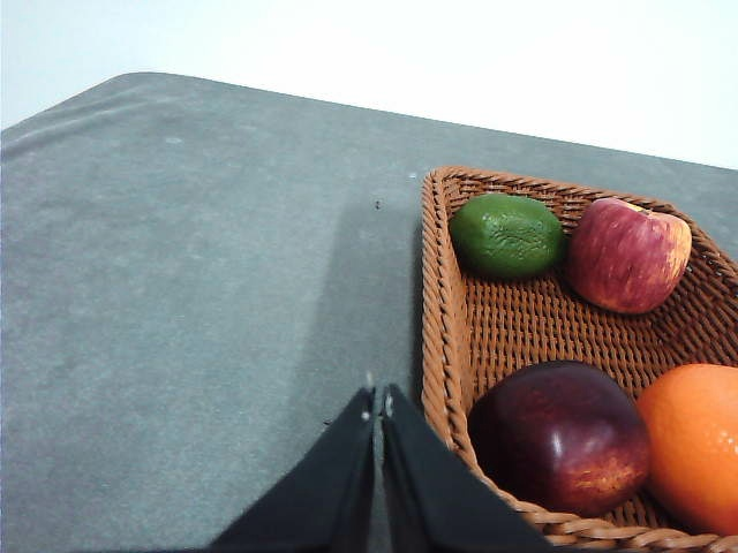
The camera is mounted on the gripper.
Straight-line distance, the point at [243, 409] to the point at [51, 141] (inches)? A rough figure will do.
15 inches

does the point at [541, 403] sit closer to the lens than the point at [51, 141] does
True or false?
true

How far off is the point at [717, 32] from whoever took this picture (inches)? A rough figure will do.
25 inches

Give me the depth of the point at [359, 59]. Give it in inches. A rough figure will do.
27 inches

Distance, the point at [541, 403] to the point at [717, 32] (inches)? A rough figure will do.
26 inches

